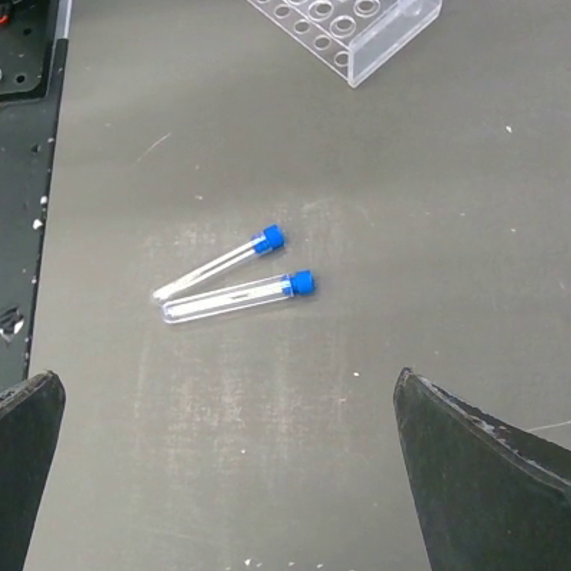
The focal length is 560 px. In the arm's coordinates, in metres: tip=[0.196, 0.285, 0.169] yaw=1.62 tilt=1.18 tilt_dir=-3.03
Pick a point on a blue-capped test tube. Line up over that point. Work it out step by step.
Blue-capped test tube: at (266, 241)
Spot straight below the gripper: (275, 439)
Error right in the picture ≈ -0.003 m
Error up in the picture ≈ 0.110 m
Picture right, in the arm's axes = (cos(yaw), sin(yaw)) = (cos(1.62), sin(1.62)) = (-0.049, 0.999)
Picture up, in the arm's axes = (-sin(yaw), cos(yaw)) = (-0.999, -0.049)
Move = error right * picture right + error up * picture up = -0.003 * (-0.049, 0.999) + 0.110 * (-0.999, -0.049) = (-0.110, -0.008) m
Target = tip + move = (0.196, 0.285) + (-0.110, -0.008) = (0.086, 0.277) m
Length of the move = sqrt((-0.110)^2 + (-0.008)^2) = 0.110 m
Lined up before moving (within 0.02 m)? 0.110 >= 0.02, so no
